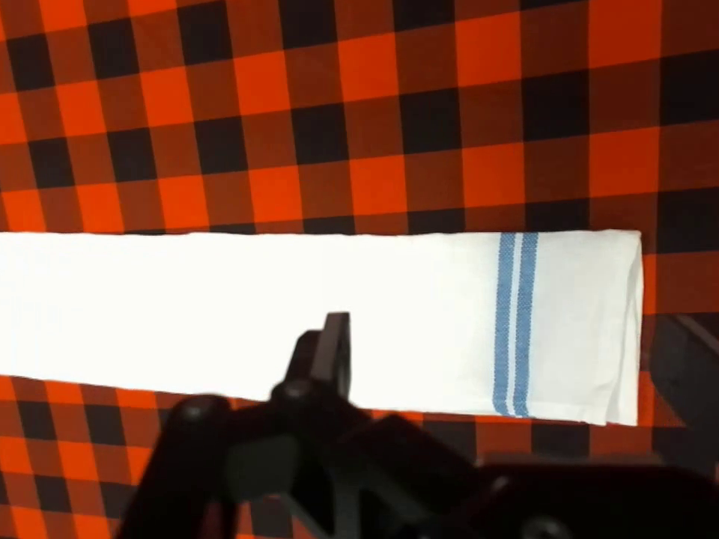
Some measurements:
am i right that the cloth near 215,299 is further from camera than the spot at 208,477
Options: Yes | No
Yes
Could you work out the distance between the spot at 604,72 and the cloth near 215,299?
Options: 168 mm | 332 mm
332 mm
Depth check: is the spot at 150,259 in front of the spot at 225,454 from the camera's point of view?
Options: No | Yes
No
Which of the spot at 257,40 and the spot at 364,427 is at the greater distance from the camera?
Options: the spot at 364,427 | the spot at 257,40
the spot at 257,40
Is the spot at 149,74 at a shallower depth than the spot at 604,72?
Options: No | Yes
No
